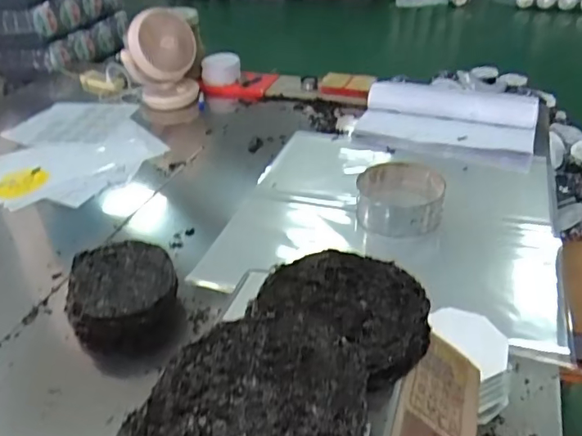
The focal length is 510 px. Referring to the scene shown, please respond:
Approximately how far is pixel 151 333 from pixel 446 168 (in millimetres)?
879

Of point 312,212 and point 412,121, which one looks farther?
point 412,121

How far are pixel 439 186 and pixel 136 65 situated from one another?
107.2cm

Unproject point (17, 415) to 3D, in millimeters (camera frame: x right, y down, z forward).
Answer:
(-454, 329, 862)

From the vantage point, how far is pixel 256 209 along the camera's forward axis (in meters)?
1.289

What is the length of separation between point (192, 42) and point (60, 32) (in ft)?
3.881

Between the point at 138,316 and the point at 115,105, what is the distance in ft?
3.833

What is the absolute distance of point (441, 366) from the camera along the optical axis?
2.034 ft

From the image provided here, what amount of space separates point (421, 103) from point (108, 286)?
1147 millimetres

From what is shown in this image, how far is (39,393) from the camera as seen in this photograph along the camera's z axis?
0.895m

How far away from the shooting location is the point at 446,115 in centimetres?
160.5

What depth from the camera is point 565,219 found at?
1.829 meters

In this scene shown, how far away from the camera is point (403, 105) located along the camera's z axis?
1.636 meters

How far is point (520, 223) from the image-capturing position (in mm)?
1217

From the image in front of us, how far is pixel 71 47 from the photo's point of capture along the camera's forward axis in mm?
2608

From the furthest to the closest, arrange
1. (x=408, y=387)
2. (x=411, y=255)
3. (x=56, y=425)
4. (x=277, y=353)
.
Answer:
(x=411, y=255), (x=56, y=425), (x=408, y=387), (x=277, y=353)

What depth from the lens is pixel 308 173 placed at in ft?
4.487

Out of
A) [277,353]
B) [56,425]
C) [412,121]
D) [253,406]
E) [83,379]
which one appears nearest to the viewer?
[253,406]

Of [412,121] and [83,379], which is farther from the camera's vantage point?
[412,121]

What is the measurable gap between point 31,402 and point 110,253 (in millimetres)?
299

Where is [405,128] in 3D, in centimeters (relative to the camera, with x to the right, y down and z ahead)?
(34.6, -26.9, 154.5)

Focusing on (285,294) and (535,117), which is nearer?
(285,294)

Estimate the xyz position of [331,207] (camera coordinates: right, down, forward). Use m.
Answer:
(0.101, -0.027, 1.286)
